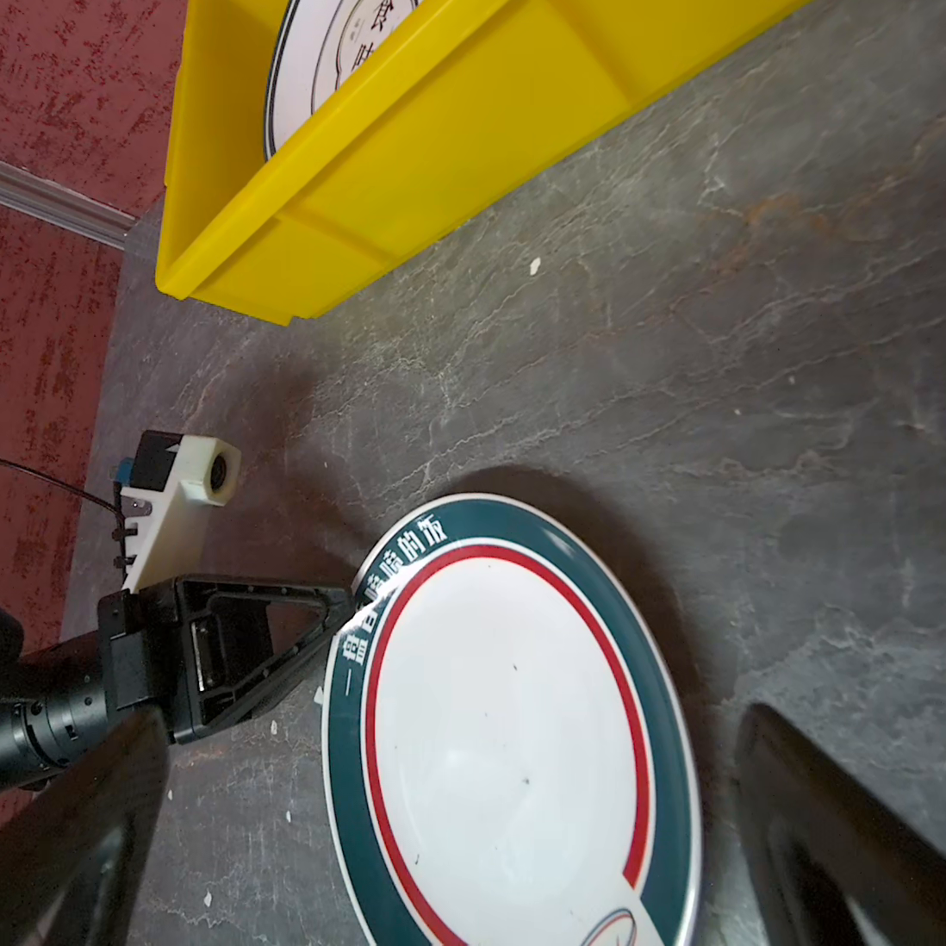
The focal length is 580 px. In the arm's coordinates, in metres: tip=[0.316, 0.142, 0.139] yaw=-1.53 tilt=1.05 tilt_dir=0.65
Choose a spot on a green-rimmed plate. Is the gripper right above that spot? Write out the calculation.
Green-rimmed plate: pixel (512, 782)
Going straight down, the gripper lands at: (734, 695)
Gap right in the picture ≈ -0.084 m
Gap up in the picture ≈ -0.034 m
Picture right, in the arm's axes = (cos(yaw), sin(yaw)) = (cos(-1.53), sin(-1.53)) = (0.041, -0.999)
Picture up, in the arm's axes = (-sin(yaw), cos(yaw)) = (0.999, 0.041)
Move = gap right × picture right + gap up × picture up = -0.084 × (0.041, -0.999) + (-0.034) × (0.999, 0.041) = (-0.037, 0.083) m
New position = tip + move = (0.316, 0.142) + (-0.037, 0.083) = (0.279, 0.225) m
Distance to move = √((-0.037)² + 0.083²) = 0.091 m
Lined up (within 0.02 m)? 0.091 ≥ 0.02, so no
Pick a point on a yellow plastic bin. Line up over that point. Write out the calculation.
Yellow plastic bin: pixel (592, 7)
Going straight down, the gripper lands at: (734, 695)
Gap right in the picture ≈ 0.010 m (measured in the arm's xy plane; from this camera angle, the point appears left of the landing spot)
Gap up in the picture ≈ 0.200 m
Picture right, in the arm's axes = (cos(yaw), sin(yaw)) = (cos(-1.53), sin(-1.53)) = (0.041, -0.999)
Picture up, in the arm's axes = (-sin(yaw), cos(yaw)) = (0.999, 0.041)
Move = gap right × picture right + gap up × picture up = 0.010 × (0.041, -0.999) + 0.200 × (0.999, 0.041) = (0.200, -0.002) m
New position = tip + move = (0.316, 0.142) + (0.200, -0.002) = (0.516, 0.140) m
Distance to move = √(0.200² + (-0.002)²) = 0.200 m
Lined up before moving (within 0.02 m)? 0.200 ≥ 0.02, so no
